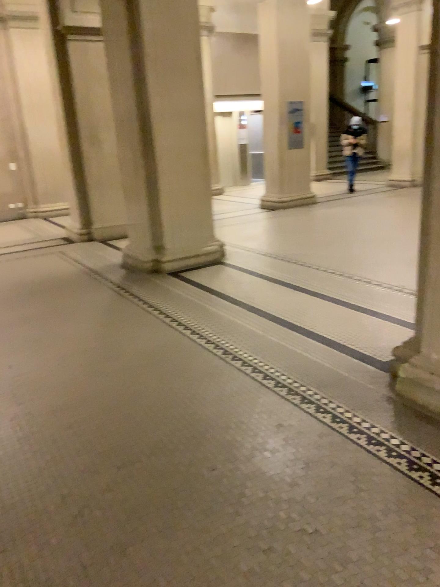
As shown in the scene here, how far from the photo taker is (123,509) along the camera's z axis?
2.11 meters

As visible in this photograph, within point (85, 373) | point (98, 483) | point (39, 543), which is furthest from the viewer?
point (85, 373)

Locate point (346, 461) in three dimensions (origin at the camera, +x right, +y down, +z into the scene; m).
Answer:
(0.60, 0.82, 2.33)

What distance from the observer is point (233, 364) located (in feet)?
11.1

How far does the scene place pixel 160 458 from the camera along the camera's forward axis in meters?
2.43

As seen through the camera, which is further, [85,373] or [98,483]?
[85,373]

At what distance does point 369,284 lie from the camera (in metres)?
4.78

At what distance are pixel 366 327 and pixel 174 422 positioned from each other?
71.8 inches

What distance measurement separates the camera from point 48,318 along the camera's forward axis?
4504mm

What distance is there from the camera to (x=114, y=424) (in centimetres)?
276

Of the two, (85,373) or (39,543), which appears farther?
(85,373)

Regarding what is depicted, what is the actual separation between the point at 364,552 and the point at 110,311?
327cm

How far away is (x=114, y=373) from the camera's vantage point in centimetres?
337

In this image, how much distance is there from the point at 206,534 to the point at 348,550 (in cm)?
55

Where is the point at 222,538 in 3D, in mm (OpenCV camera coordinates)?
(13, 988, 1923)

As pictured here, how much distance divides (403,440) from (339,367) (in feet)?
2.82

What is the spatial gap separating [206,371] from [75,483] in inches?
48.8

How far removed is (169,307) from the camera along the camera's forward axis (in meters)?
4.62

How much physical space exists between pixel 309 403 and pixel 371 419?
1.19ft

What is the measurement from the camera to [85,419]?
282cm

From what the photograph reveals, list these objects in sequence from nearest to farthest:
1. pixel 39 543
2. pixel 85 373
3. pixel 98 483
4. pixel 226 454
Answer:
pixel 39 543 < pixel 98 483 < pixel 226 454 < pixel 85 373

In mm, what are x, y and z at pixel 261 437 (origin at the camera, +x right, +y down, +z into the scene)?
(220, 785, 2551)

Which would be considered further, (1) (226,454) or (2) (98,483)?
(1) (226,454)
